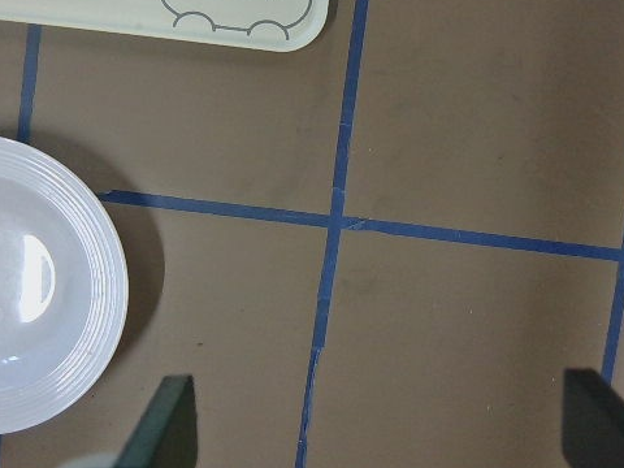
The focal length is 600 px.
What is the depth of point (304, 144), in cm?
47.4
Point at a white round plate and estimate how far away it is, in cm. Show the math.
Location: (20, 281)
Edges: (19, 143), (19, 429)
Size in the image = 429 − 143 = 286 px
Actual size ≈ 21.7 cm
Distance = focal length × actual size ÷ size in the image = 600 × 21.7 ÷ 286 = 45.5 cm
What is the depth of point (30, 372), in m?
0.46
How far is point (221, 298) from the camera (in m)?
0.48
